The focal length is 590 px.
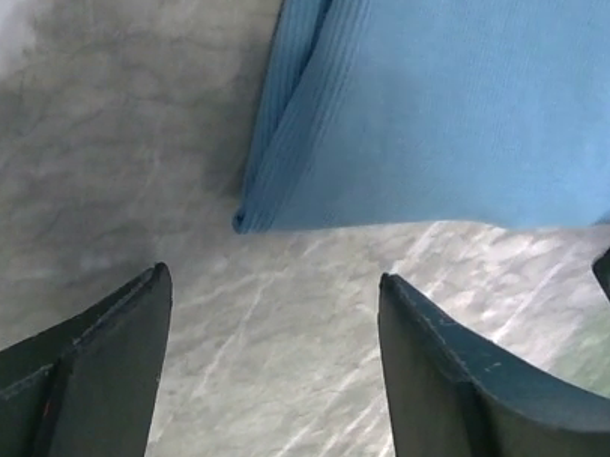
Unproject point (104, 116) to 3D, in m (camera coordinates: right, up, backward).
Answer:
(-0.042, 0.023, -0.122)

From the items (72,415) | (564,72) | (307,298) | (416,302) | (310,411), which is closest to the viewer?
(72,415)

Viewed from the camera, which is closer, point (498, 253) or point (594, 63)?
point (594, 63)

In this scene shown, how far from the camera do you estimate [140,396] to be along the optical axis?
0.400 ft

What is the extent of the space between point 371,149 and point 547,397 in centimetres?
8.3

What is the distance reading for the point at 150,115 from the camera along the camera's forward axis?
127 millimetres

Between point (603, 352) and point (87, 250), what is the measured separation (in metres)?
0.37

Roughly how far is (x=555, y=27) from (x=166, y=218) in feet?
0.37

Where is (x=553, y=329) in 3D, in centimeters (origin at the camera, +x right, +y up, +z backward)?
(13.7, -5.6, -32.6)

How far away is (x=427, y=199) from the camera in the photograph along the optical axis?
0.552 ft

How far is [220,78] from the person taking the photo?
131mm

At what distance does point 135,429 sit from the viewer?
119 millimetres

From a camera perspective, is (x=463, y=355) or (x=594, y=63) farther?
(x=594, y=63)

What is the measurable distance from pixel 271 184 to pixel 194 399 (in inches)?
3.57

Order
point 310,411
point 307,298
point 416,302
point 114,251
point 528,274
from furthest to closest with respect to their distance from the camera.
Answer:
point 528,274 → point 310,411 → point 307,298 → point 114,251 → point 416,302

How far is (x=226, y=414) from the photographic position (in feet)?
0.68

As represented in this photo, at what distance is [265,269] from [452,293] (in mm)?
100

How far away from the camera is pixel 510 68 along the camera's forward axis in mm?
154

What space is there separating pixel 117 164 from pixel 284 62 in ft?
0.14

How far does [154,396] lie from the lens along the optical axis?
0.435 ft

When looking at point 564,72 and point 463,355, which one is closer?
point 463,355

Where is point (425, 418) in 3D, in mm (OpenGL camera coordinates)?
(20, -31, -96)

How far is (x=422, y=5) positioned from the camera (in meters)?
0.13
